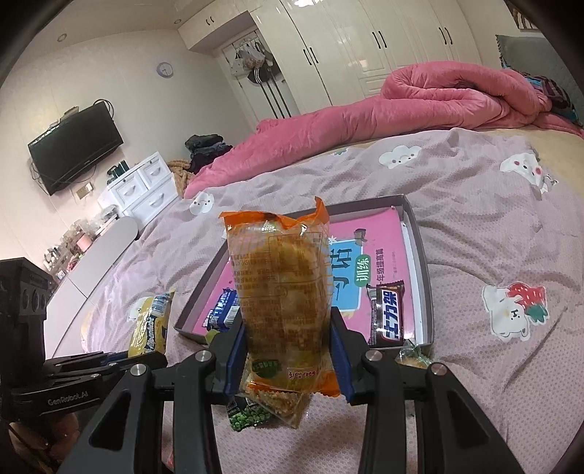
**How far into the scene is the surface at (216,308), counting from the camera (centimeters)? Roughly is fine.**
Somewhere near 27 cm.

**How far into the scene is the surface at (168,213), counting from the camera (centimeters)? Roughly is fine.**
Roughly 64 cm.

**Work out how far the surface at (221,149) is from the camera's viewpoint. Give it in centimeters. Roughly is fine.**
Roughly 206 cm from the viewpoint.

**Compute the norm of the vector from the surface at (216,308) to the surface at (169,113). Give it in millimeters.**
Best guess: 2470 mm.

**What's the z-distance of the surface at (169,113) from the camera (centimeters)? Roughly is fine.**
That's 177 cm.

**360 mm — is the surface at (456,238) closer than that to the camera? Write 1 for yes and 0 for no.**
1

